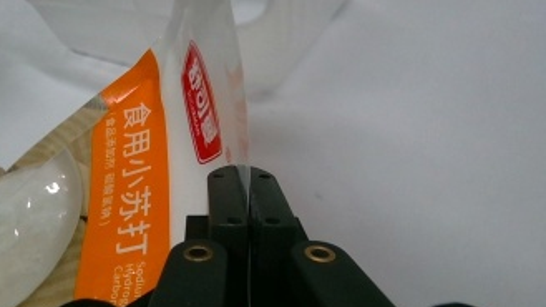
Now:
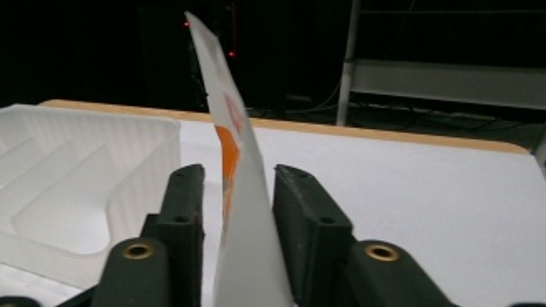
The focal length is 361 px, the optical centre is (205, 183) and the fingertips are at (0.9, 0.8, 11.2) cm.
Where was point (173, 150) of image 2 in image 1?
out of view
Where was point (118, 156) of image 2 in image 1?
out of view
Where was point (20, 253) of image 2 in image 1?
[142, 38]
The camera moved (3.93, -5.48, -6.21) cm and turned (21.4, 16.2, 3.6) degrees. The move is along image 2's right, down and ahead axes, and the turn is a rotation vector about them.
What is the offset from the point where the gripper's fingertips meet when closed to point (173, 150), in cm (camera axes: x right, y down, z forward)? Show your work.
In image 1: out of view, so can't triangulate
Depth by eye ≈ 31.0 cm
Right of the camera = (x - centre x) · depth / focal length = (173 - 205) · 31.0 / 361 = -2.7 cm
Down from the camera = (y - centre y) · depth / focal length = (150 - 183) · 31.0 / 361 = -2.8 cm
From the fingertips = (right, down, depth) - fingertips = (-2.7, -2.8, 31.0) - (0.9, 0.8, 11.2) = (-3.6, -3.6, 19.8) cm
Is that point where the fingertips would close? no
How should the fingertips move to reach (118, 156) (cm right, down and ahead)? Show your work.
In image 1: out of view, so can't triangulate
Depth by eye ≈ 36.2 cm
Right of the camera = (x - centre x) · depth / focal length = (118 - 205) · 36.2 / 361 = -8.7 cm
Down from the camera = (y - centre y) · depth / focal length = (156 - 183) · 36.2 / 361 = -2.7 cm
From the fingertips = (right, down, depth) - fingertips = (-8.7, -2.7, 36.2) - (0.9, 0.8, 11.2) = (-9.6, -3.5, 25.0) cm
Is that point where the fingertips would close? no
